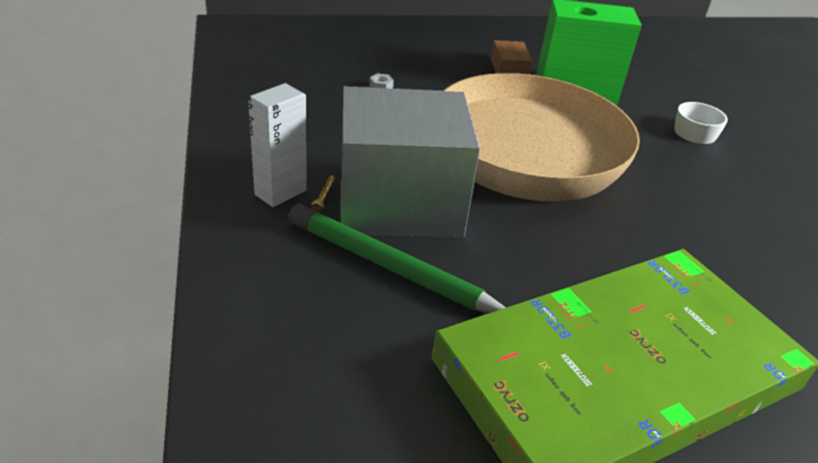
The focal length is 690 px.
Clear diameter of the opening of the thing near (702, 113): 0.034 m
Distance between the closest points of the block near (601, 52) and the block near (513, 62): 0.006 m
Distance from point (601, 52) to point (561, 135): 0.085 m
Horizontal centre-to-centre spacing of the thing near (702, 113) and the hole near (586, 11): 0.107 m
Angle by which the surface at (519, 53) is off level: 0°
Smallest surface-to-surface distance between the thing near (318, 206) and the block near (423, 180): 0.004 m
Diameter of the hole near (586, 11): 0.018 m
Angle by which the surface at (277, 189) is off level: 90°
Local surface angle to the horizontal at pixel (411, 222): 90°
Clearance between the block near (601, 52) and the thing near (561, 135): 0.014 m
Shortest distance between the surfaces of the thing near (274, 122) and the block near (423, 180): 0.022 m
